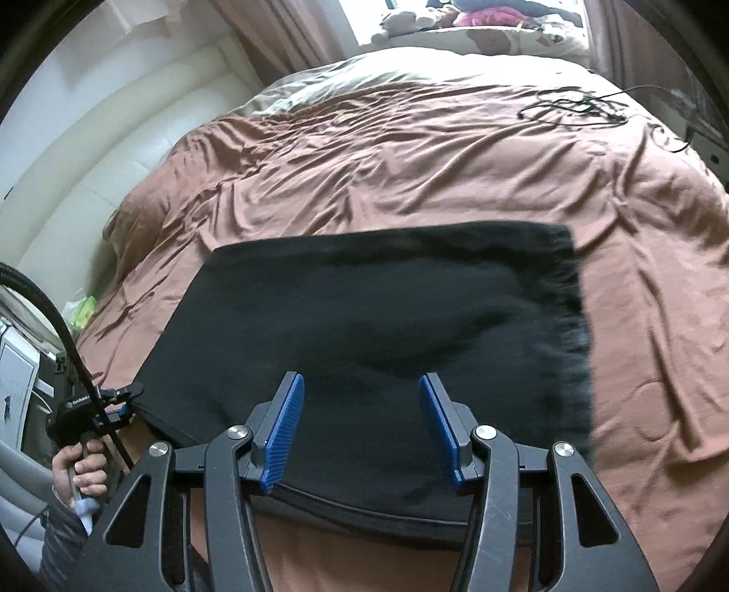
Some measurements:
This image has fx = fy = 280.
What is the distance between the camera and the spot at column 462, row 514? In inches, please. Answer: 4.8 inches
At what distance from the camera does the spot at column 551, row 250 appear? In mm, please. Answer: 211 millimeters
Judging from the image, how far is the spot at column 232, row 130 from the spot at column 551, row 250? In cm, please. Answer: 90.7 centimeters
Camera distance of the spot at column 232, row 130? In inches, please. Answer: 27.8 inches
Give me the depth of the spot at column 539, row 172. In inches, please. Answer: 11.4 inches
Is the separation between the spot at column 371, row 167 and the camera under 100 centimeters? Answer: yes
